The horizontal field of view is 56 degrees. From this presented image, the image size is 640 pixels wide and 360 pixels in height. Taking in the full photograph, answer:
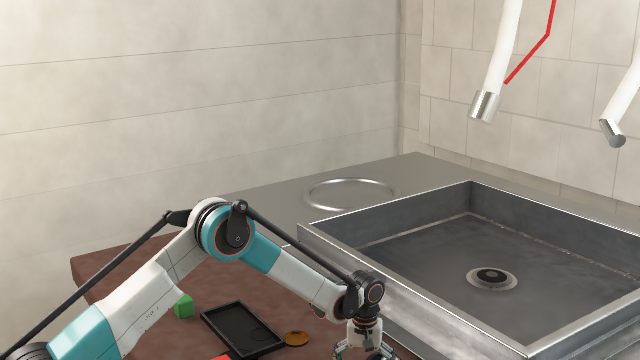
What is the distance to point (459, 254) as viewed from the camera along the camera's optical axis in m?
2.472

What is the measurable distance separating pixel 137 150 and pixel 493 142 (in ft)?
6.194

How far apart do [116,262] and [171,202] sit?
2136 millimetres

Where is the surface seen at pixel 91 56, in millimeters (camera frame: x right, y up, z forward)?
(-1069, 578, 2832)

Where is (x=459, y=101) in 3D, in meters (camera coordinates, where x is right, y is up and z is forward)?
(0.796, 0.448, 3.456)

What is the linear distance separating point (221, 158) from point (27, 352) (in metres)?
2.342

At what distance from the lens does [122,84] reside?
2945mm

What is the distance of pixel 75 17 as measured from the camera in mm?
2751

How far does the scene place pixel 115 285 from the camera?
6.820 feet

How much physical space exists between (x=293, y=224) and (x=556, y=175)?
4.525 ft

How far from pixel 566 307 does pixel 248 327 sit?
3.557ft

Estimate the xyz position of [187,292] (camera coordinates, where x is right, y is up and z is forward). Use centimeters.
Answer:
(-44.3, -37.6, 202.2)

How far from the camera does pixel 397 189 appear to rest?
114.49 inches

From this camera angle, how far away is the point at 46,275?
2972mm

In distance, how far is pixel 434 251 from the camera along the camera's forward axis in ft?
8.214

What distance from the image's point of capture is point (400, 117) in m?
3.985

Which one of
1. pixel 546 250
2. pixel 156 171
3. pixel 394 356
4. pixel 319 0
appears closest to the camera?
pixel 394 356

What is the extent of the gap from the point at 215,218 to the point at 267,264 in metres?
0.176

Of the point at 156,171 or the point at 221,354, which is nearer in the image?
the point at 221,354

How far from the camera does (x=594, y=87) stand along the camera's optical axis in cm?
275.3

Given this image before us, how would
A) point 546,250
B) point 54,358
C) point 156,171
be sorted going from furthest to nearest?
point 156,171, point 546,250, point 54,358

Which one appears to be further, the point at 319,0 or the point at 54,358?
the point at 319,0

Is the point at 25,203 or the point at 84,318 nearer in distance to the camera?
the point at 84,318
